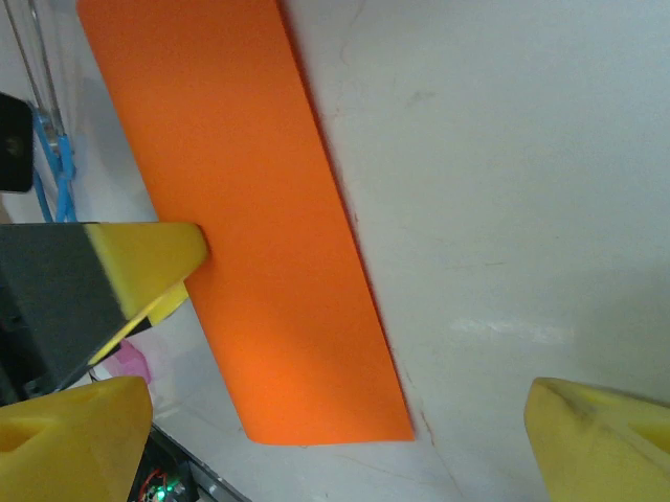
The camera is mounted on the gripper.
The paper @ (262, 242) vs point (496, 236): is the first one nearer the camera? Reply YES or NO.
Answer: NO
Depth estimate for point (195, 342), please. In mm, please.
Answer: 286
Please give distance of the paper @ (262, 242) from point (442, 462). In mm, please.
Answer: 102
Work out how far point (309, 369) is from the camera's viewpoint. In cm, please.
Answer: 16.6
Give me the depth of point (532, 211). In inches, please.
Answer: 3.8
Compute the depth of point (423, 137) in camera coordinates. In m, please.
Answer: 0.112
